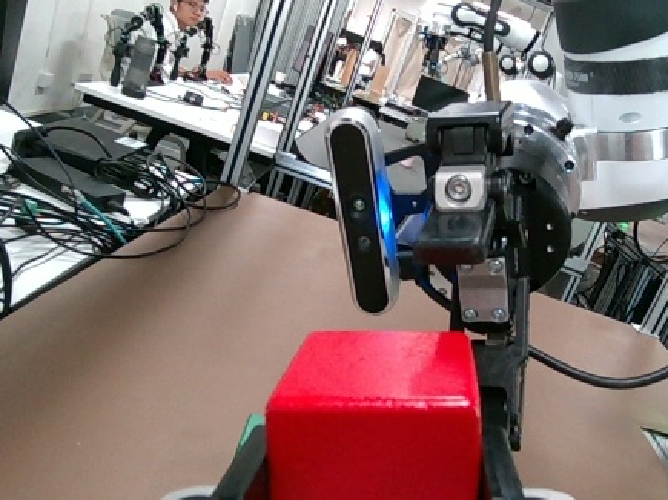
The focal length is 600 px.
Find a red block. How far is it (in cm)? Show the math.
Position in the image: (373, 419)
Endpoints: (269, 460), (479, 460)
Size in pixels = 479 − 269 = 210 px
True size ≈ 4.6 cm
Distance = focal length × true size / size in pixels = 600 × 4.6 / 210 = 13.1 cm
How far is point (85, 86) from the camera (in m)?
2.245
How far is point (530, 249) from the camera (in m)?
0.321
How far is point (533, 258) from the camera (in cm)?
32.5
